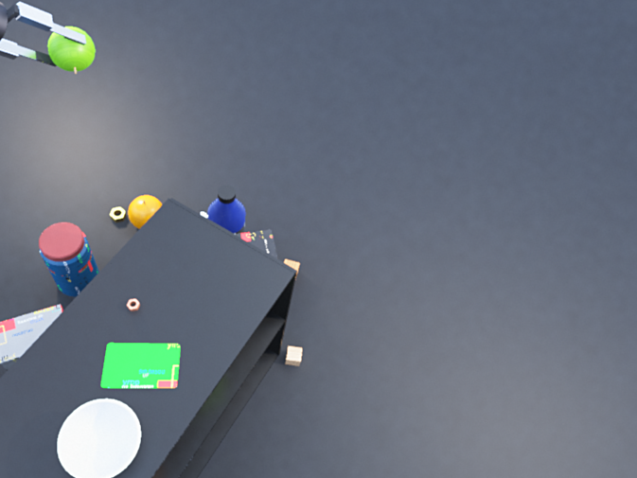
In this picture, how far from the camera is the jar located at [67, 257]?
A: 12.1 centimeters
B: 24.0 centimeters
C: 94.6 centimeters
D: 47.7 centimeters
C
The bowl located at [98, 440] nearer to the lens than the block located at [293, 356]?
A: No
B: Yes
B
Would you say the spot at pixel [63, 223] is behind the card located at [141, 365], depth-wise, from the camera's view?
A: No
B: Yes
B
Which is nearer to the camera, would you say: the spot at pixel [273, 344] or the spot at pixel [575, 121]?
A: the spot at pixel [575, 121]
B: the spot at pixel [273, 344]
B
Measure the straight-line distance from the bowl located at [98, 440] to the jar located at [67, 257].
A: 159.4 centimeters
B: 79.5 centimeters
C: 319.5 centimeters
D: 39.7 centimeters
D
Could you check which is nearer to the camera, the spot at pixel [351, 298] or the spot at pixel [479, 78]?
A: the spot at pixel [351, 298]
B: the spot at pixel [479, 78]
A
What distance separates the spot at pixel [535, 428] from the camera?
A: 104.2 centimeters
B: 50.7 centimeters
C: 24.7 centimeters
A
